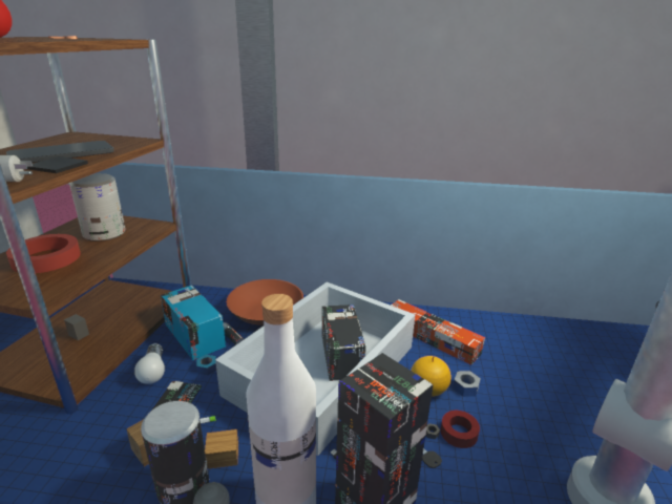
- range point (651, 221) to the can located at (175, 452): 45.1in.
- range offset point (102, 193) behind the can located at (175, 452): 11.0in.
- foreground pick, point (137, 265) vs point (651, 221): Point (651, 221).
